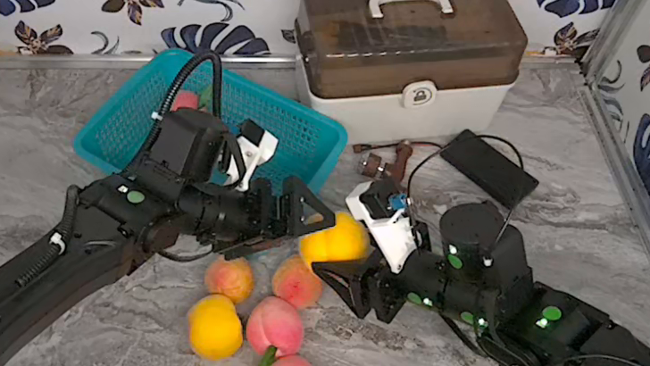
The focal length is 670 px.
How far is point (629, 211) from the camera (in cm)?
106.5
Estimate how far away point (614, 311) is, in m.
0.947
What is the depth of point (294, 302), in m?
0.884
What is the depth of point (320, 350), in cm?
90.2
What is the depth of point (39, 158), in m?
1.109
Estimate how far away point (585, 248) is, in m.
0.997
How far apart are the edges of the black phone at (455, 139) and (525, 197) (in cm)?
14.1
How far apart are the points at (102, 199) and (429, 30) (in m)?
0.616
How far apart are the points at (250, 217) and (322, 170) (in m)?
0.283
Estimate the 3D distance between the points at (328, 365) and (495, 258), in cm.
38.2
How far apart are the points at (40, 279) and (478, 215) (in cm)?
38.9
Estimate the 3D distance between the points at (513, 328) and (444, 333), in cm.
34.4
